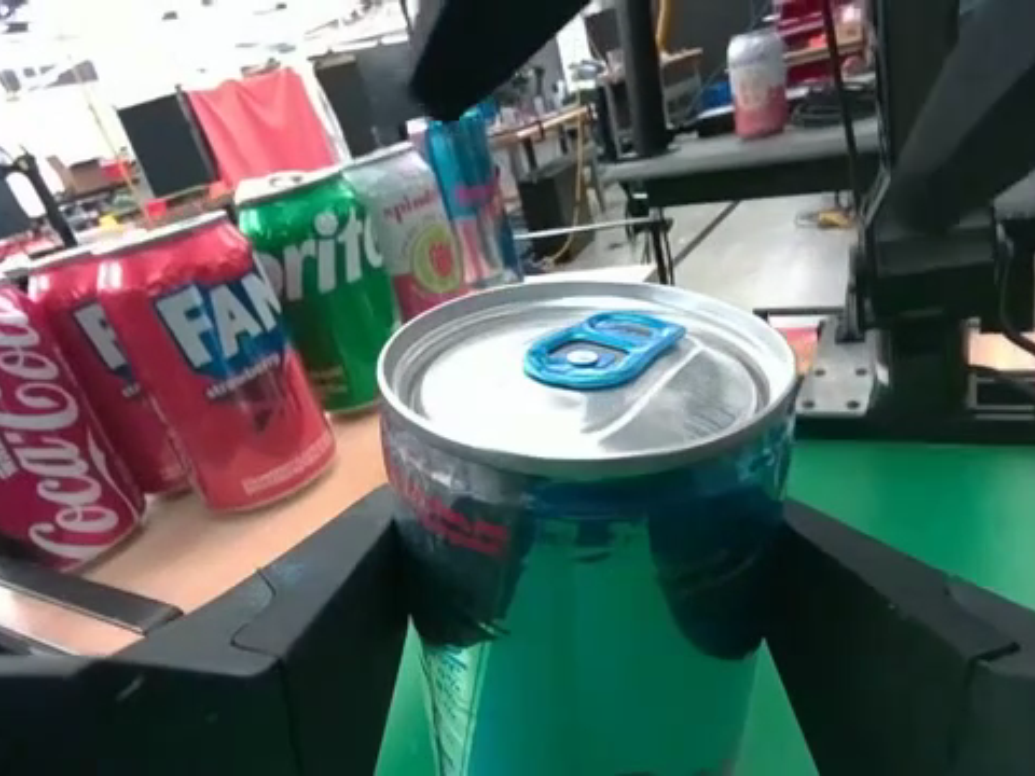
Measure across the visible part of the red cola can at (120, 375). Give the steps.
Physical size ≈ 11.7 cm
Edges: (52, 258), (185, 487)
Size in pixels = √((185 - 52)² + (487 - 258)²) = 265 px
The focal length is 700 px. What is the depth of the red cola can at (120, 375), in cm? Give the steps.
Distance from the camera = focal length · physical size / size in pixels = 700 · 11.7 / 265 = 30.9 cm
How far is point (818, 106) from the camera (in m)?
0.88
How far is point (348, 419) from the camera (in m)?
0.38
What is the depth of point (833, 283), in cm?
279.8
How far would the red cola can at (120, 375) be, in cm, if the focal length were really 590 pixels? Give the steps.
Distance from the camera = focal length · physical size / size in pixels = 590 · 11.7 / 265 = 26.0 cm
